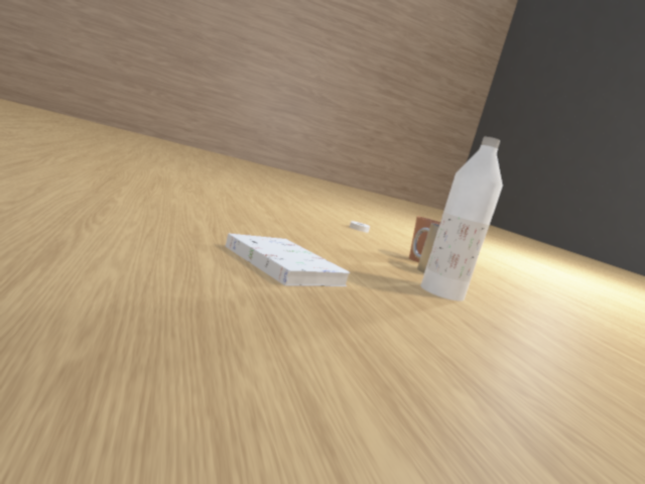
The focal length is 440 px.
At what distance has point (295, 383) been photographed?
1.267ft

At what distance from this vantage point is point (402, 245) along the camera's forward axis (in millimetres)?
1397

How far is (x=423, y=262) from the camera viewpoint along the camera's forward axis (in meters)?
1.041

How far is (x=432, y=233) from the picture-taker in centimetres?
102.8

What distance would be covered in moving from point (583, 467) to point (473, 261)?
497 millimetres

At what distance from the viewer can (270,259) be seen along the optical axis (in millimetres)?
690

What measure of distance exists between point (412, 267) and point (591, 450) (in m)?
0.674

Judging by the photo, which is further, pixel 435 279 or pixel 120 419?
pixel 435 279

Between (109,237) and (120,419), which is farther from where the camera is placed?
(109,237)

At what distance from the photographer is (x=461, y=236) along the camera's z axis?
32.58 inches

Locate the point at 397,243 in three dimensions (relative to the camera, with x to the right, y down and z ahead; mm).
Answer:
(239, 5, 1411)

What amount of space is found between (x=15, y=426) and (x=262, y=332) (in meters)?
0.245

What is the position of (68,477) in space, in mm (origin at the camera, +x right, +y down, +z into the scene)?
(-133, 123, 231)

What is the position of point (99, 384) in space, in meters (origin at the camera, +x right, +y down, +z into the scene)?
(-0.158, 0.101, 0.313)

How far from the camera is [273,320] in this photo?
515 millimetres

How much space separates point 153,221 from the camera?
0.838 meters

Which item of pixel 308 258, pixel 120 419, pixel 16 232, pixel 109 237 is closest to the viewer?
pixel 120 419

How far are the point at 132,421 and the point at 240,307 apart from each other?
24.7cm

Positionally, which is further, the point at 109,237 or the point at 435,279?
the point at 435,279

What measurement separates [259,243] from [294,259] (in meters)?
0.085

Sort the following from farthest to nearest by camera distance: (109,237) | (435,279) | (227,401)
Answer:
1. (435,279)
2. (109,237)
3. (227,401)

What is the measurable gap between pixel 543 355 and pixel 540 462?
325mm

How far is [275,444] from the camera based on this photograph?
0.985 ft
